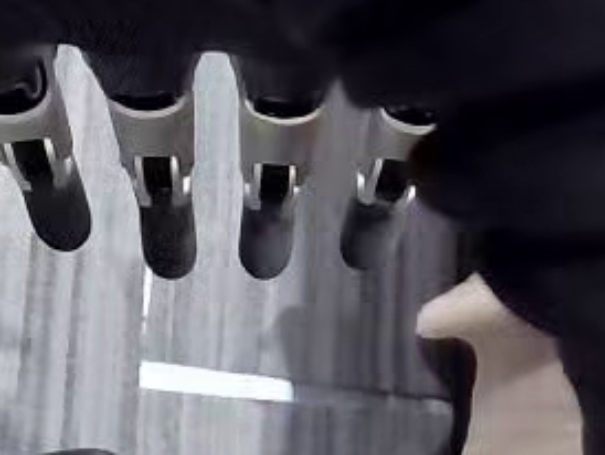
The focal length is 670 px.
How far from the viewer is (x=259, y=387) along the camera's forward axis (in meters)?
0.63

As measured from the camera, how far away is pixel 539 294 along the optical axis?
6.9cm

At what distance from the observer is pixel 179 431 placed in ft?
1.96

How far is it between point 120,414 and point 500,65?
1.932ft

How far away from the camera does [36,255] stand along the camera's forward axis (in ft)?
2.01

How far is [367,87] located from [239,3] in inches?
0.81

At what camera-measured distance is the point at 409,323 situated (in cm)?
70.8

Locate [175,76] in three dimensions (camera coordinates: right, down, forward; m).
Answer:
(-0.023, -0.027, 0.131)

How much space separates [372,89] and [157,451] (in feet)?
1.89

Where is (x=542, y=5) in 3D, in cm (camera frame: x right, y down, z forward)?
(1.8, -1.6, 5.3)

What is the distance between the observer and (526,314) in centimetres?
7.3

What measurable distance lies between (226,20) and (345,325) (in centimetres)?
61.2

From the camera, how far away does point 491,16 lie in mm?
56

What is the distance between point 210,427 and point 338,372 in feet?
0.47

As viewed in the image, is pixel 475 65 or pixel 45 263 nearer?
pixel 475 65

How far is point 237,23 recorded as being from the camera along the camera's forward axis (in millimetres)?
87

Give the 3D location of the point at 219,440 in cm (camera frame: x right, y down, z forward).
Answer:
(-7.9, 20.1, 60.5)

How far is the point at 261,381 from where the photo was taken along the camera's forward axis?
2.090ft

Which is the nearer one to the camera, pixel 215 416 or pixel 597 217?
pixel 597 217

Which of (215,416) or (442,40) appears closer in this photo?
(442,40)

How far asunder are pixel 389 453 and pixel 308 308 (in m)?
0.17
